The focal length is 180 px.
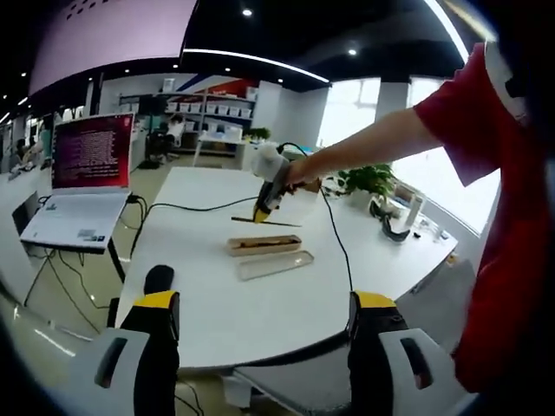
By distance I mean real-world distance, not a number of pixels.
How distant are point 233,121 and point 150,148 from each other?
2736 millimetres

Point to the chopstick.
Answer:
[247,220]

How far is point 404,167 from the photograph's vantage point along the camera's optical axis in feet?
7.52

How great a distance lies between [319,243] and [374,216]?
2.113 ft

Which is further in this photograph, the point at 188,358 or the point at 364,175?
the point at 364,175

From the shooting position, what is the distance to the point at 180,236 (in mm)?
513

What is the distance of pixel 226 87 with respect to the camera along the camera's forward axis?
16.072 feet

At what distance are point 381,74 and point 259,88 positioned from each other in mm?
3956

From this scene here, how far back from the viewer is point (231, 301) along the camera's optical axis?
0.36 metres

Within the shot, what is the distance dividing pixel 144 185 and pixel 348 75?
4984 millimetres

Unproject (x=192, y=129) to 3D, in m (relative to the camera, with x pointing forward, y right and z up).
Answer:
(4.959, -2.456, 2.519)

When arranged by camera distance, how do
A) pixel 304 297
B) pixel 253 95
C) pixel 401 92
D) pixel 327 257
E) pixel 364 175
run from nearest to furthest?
pixel 304 297
pixel 327 257
pixel 364 175
pixel 401 92
pixel 253 95

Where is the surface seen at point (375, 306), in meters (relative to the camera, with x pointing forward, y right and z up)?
(0.083, 0.060, -0.055)

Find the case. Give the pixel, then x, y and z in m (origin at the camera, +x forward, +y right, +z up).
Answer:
(265, 246), at (0.541, -0.015, -0.108)

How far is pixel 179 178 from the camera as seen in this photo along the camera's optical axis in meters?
0.93

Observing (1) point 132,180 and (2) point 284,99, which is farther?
(2) point 284,99

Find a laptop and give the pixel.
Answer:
[76, 169]

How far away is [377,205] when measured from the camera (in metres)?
1.07

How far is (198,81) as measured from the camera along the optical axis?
456.3 centimetres

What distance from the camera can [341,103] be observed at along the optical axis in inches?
146.86
